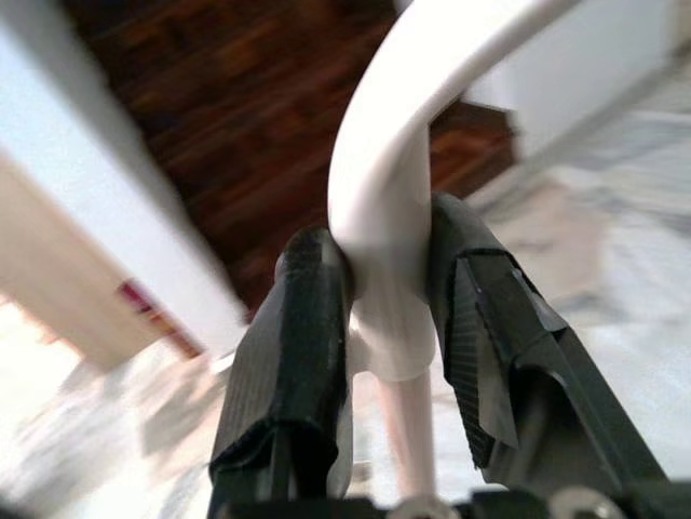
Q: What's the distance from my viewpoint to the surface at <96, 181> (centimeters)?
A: 88.1 centimeters
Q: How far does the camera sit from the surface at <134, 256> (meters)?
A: 0.967 meters
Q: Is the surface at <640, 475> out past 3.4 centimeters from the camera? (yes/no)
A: yes
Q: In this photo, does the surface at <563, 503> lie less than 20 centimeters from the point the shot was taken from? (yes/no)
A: yes
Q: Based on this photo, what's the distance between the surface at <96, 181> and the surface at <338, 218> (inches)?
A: 37.5 inches
